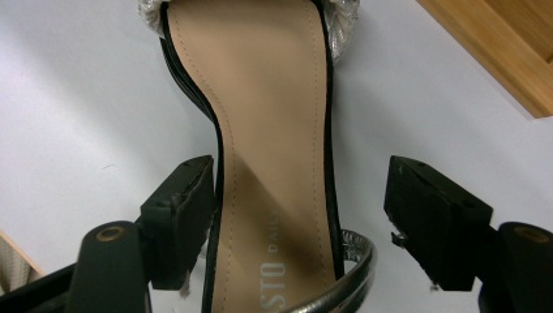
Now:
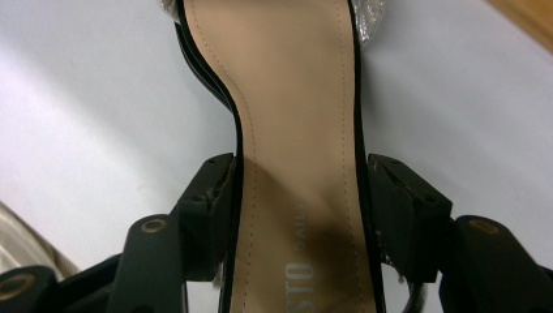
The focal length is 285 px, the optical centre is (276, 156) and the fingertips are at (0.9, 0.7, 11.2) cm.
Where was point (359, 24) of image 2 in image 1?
[331, 42]
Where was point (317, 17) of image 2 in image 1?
[294, 36]
